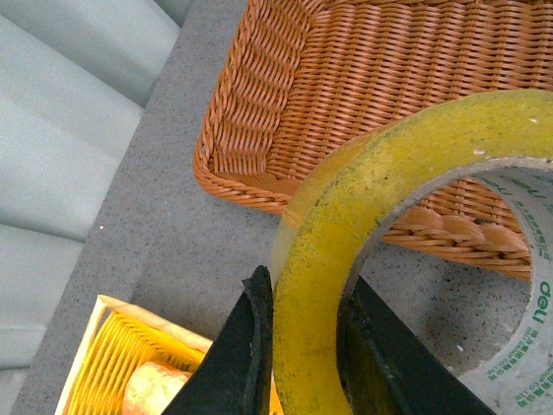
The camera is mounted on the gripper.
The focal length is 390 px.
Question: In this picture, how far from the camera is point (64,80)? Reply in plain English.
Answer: Approximately 14.9 inches.

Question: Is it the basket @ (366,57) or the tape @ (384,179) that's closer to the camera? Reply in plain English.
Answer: The tape, I think.

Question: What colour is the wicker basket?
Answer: Reddish brown

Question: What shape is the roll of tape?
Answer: It is a round ring with a large open hole in the middle.

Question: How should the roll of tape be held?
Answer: Grip it across the ring's wall, with one finger inside the hole and one outside.

